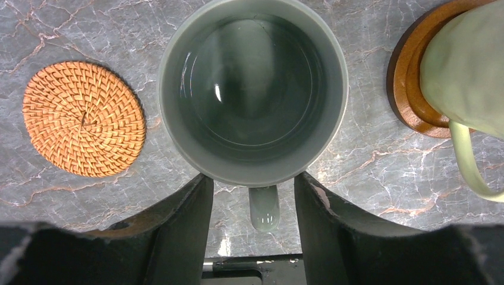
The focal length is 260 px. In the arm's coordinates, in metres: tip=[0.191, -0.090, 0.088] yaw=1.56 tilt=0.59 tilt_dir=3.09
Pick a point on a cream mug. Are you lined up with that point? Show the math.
Cream mug: at (462, 59)
Where the gripper would land: (251, 138)
Gap right in the picture: about 0.128 m
Gap up in the picture: about 0.063 m
Picture right, in the arm's axes = (cos(yaw), sin(yaw)) = (cos(1.56), sin(1.56)) = (0.011, 1.000)
Picture up, in the arm's axes = (-sin(yaw), cos(yaw)) = (-1.000, 0.011)
Move = gap right * picture right + gap up * picture up = 0.128 * (0.011, 1.000) + 0.063 * (-1.000, 0.011) = (-0.062, 0.129) m
New position = tip + move = (0.191, -0.090) + (-0.062, 0.129) = (0.129, 0.039) m
Distance to move = sqrt((-0.062)^2 + 0.129^2) = 0.143 m
Lined up (within 0.02 m)? 0.143 >= 0.02, so no
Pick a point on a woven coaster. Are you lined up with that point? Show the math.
Woven coaster: at (84, 123)
Where the gripper would land: (251, 138)
Gap right in the picture: about -0.136 m
Gap up in the picture: about 0.018 m
Picture right, in the arm's axes = (cos(yaw), sin(yaw)) = (cos(1.56), sin(1.56)) = (0.011, 1.000)
Picture up, in the arm's axes = (-sin(yaw), cos(yaw)) = (-1.000, 0.011)
Move = gap right * picture right + gap up * picture up = -0.136 * (0.011, 1.000) + 0.018 * (-1.000, 0.011) = (-0.019, -0.136) m
New position = tip + move = (0.191, -0.090) + (-0.019, -0.136) = (0.172, -0.226) m
Distance to move = sqrt((-0.019)^2 + (-0.136)^2) = 0.137 m
Lined up (within 0.02 m)? 0.137 >= 0.02, so no
